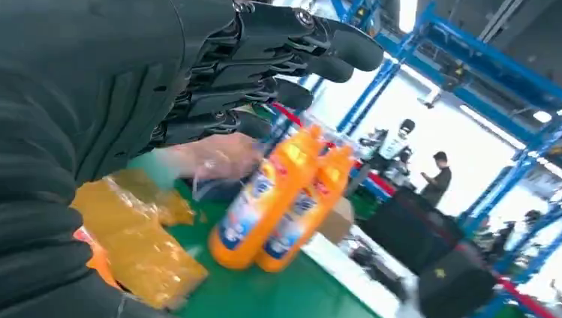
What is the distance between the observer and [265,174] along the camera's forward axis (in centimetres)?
52.3

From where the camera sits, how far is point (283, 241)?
58.6cm

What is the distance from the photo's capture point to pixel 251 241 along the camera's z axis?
1.766 ft

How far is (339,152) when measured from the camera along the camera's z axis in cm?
57.0

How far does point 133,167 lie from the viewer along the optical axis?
2.036ft

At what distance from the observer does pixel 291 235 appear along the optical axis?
0.583 metres

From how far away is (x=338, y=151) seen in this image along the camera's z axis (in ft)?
1.876

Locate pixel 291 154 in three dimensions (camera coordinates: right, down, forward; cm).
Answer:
(1.7, -0.7, 50.9)

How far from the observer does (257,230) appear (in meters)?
0.535

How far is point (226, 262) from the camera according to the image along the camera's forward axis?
541mm
